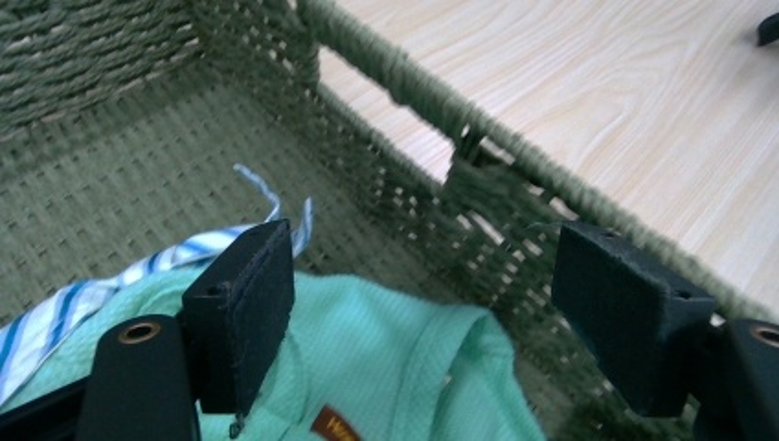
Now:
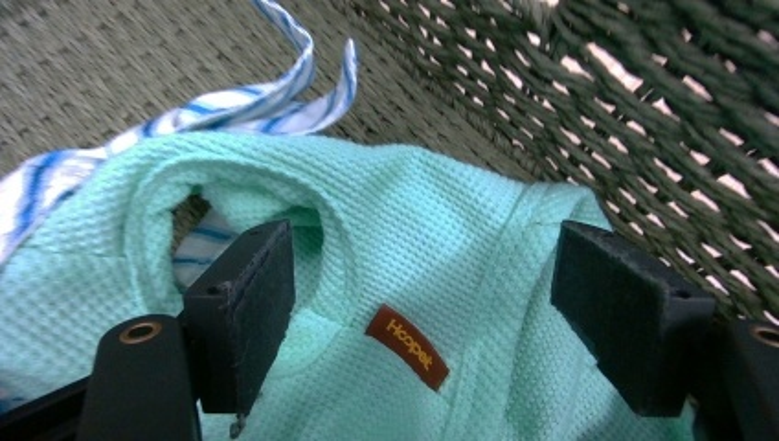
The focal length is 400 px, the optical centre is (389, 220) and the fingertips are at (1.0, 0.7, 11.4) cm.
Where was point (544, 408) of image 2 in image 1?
out of view
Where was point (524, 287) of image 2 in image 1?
[432, 390]
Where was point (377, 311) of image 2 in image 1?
[320, 410]
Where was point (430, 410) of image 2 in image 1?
out of view
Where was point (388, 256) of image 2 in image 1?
[330, 363]
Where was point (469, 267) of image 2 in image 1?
[392, 372]
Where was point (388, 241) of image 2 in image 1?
[330, 351]
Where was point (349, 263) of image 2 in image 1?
[299, 370]
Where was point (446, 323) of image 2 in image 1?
[375, 421]
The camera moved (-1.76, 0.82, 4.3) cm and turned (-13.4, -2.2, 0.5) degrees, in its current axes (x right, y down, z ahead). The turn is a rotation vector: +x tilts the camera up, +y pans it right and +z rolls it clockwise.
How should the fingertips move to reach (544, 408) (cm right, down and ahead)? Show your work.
Same point in image 1: out of view, so can't triangulate
Estimated depth ~ 12.6 cm
Right of the camera = (x - centre x) * depth / focal length = (544 - 389) * 12.6 / 400 = 4.9 cm
Down from the camera = (y - centre y) * depth / focal length = (408 - 220) * 12.6 / 400 = 5.9 cm
Offset = (right, down, depth) - fingertips = (4.9, 5.9, 12.6) - (1.0, 0.7, 11.4) = (3.9, 5.2, 1.2) cm
Between the fingers? no
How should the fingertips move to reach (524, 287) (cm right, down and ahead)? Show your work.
Same point in image 1: (432, 390)
Lens distortion: small
With the camera's turn undone = (432, 390) rotated by (13.4, 2.2, -0.5) degrees = (445, 288)
Disparity in x = 445 - 524 = -79 px
Pixels from centre = 445 - 389 = 56 px
Depth = (focal length * move right - pixels from centre * move ahead) / disparity = (400 * (-1.76) - 56 * 4.3) / (-79) = (-704 - 240.8) / (-79) = -944.8 / (-79) = 12.0 cm
Right of the camera = (x - centre x) * depth / focal length = (524 - 389) * 12.0 / 400 = 4.0 cm
Down from the camera = (y - centre y) * depth / focal length = (287 - 220) * 12.0 / 400 = 2.0 cm
Offset = (right, down, depth) - fingertips = (4.0, 2.0, 12.0) - (1.0, 0.7, 11.4) = (3.0, 1.3, 0.6) cm
Between the fingers? maybe
